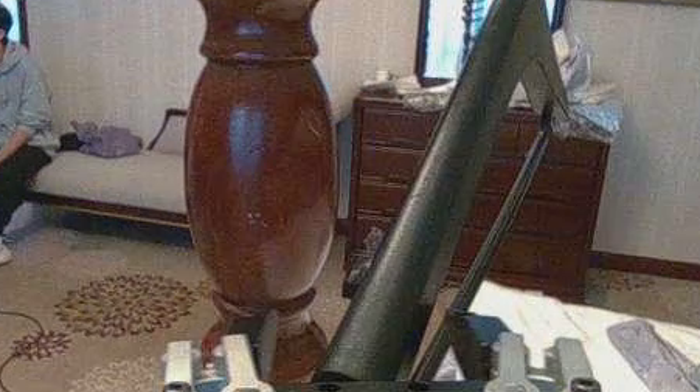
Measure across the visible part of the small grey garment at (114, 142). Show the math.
True span ≈ 34.5 cm
Edges: (79, 136), (141, 147)
Apparent span = √((141 - 79)² + (147 - 136)²) = 63 px
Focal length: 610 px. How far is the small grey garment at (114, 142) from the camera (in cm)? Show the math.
Distance = focal length × true span / apparent span = 610 × 34.5 / 63 = 334.0 cm
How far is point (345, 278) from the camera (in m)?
2.90
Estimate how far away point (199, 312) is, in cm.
260.4
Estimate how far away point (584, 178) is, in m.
2.73
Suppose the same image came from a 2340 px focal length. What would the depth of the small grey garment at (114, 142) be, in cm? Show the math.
Distance = focal length × true span / apparent span = 2340 × 34.5 / 63 = 1281.4 cm
